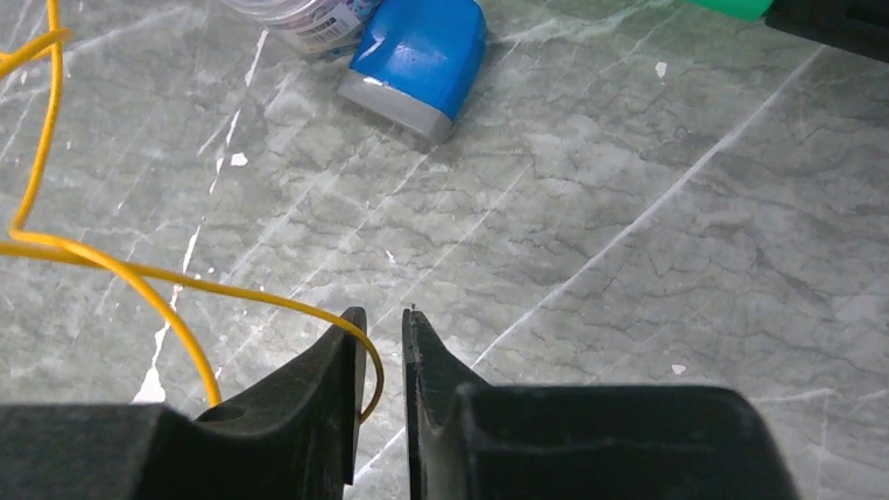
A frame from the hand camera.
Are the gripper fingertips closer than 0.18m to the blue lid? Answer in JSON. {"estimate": true}
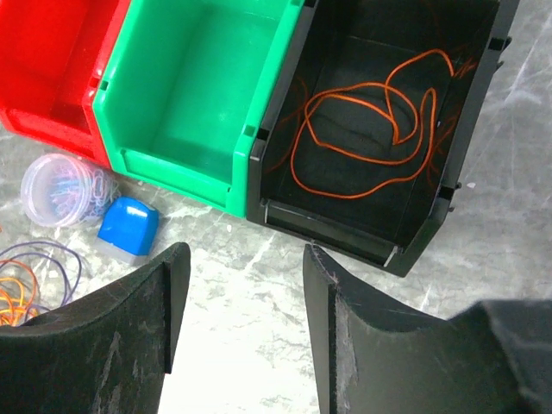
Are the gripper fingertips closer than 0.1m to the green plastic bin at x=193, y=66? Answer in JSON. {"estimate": false}
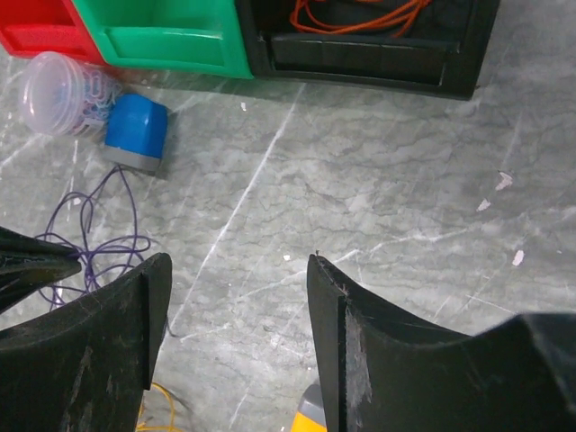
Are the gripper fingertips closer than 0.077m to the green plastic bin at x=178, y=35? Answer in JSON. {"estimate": false}
